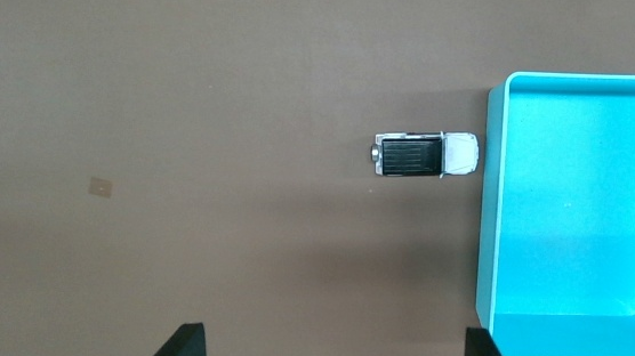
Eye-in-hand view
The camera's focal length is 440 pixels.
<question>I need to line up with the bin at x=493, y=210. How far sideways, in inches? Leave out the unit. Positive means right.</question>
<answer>6.1</answer>
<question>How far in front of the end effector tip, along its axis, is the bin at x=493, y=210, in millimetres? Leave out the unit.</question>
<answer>328</answer>
